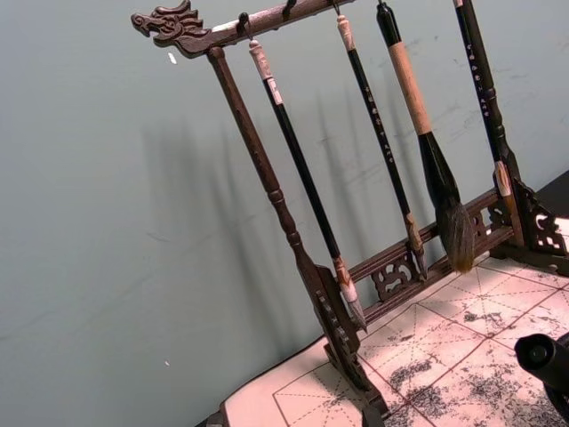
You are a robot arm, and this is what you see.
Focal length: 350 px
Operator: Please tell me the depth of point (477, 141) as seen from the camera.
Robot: 645 millimeters.
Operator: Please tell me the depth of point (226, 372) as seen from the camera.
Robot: 547 millimeters.
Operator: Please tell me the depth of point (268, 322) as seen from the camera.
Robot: 559 millimeters.
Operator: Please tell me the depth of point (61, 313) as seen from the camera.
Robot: 464 millimeters.
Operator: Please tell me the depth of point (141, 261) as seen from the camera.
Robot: 488 millimeters.
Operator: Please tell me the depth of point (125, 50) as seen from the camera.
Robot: 455 millimeters.
